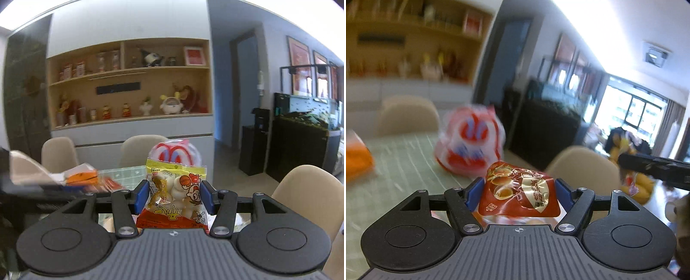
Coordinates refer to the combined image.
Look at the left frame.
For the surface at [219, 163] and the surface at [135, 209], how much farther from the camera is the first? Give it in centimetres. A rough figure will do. 258 centimeters
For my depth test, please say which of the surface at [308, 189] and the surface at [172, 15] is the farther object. the surface at [172, 15]
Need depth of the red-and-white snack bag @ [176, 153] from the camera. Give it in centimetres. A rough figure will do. 54 centimeters
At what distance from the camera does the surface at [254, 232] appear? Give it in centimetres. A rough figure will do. 5 centimeters
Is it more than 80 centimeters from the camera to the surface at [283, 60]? yes
